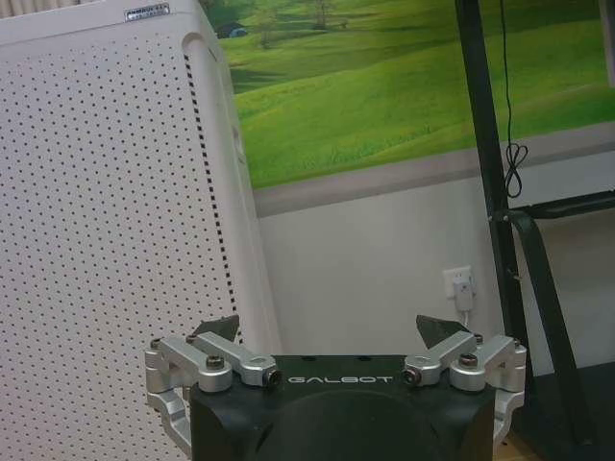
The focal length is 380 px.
the surface at (454, 171) to the surface at (55, 200) depth separation (inches) = 19.7
the surface at (594, 310) vs the surface at (145, 435) nearer = surface at (145, 435)
the surface at (558, 365) vs the surface at (568, 136) farther = surface at (568, 136)
the surface at (471, 98) camera depth (inches) = 38.0
